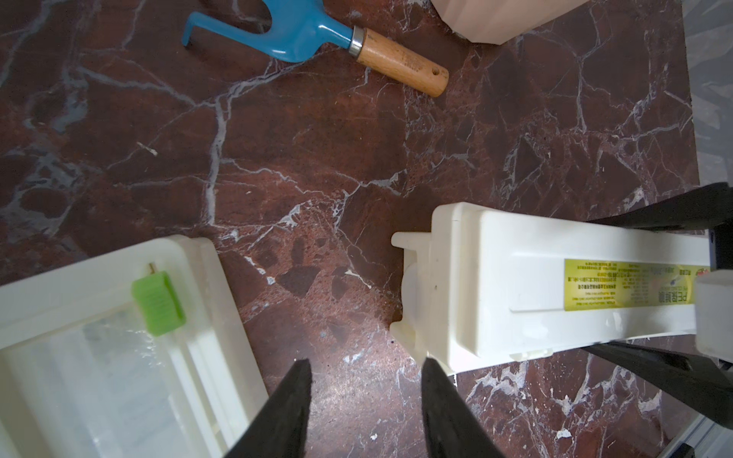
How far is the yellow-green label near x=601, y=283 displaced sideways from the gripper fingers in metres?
0.148 m to the right
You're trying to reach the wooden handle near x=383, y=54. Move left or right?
Right
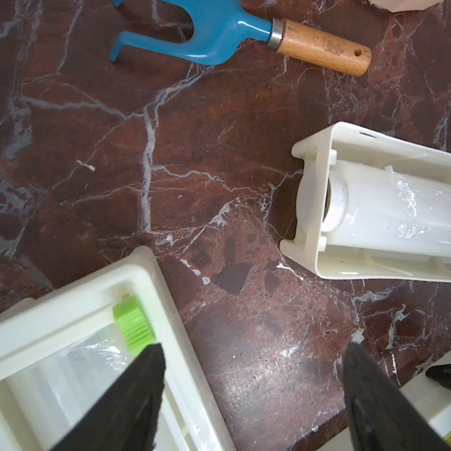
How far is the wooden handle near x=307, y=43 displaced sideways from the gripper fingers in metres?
0.042 m to the right
